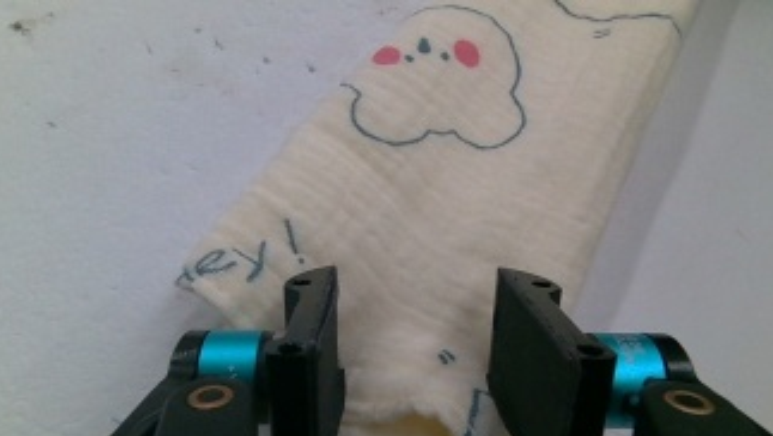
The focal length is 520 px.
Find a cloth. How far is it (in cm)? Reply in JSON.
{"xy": [446, 178], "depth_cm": 12.4}
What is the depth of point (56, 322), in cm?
11.4
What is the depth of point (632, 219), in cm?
14.8
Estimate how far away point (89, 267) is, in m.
0.121
